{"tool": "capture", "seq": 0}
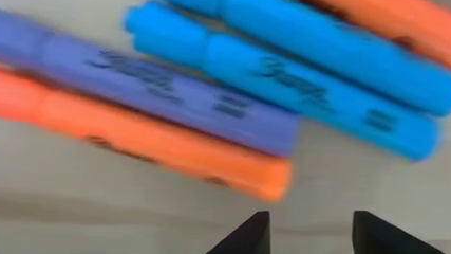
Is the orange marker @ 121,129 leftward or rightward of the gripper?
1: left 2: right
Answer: 1
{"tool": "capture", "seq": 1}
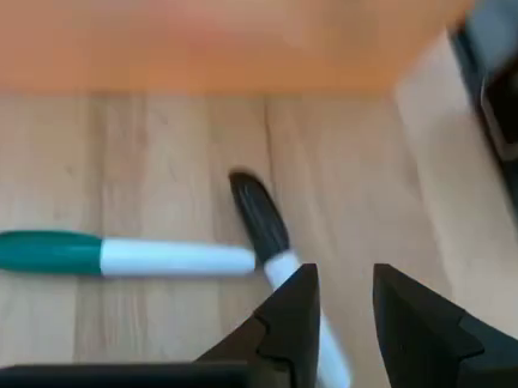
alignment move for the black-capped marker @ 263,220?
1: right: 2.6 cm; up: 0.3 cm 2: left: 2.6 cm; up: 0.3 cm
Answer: 2
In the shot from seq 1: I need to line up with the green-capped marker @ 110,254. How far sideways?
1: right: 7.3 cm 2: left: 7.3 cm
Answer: 2
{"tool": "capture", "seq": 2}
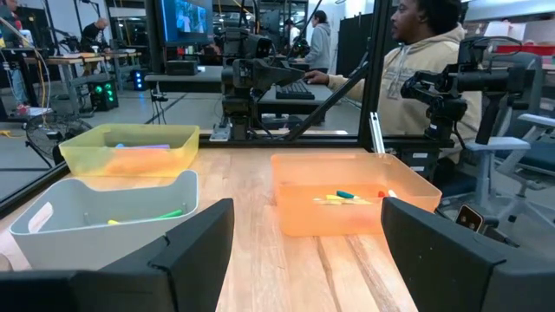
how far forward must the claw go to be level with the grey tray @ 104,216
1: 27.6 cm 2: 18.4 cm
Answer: 1
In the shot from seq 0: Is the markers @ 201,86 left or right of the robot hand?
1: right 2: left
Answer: 2
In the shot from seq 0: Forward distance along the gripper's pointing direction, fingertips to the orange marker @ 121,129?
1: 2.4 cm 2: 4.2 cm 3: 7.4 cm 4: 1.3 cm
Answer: 1
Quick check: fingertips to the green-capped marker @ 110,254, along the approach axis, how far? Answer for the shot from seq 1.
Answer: 1.5 cm.
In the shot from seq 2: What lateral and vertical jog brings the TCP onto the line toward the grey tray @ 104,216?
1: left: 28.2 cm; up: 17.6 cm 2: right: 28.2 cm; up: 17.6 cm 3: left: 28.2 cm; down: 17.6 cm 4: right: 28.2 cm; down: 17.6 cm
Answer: 3
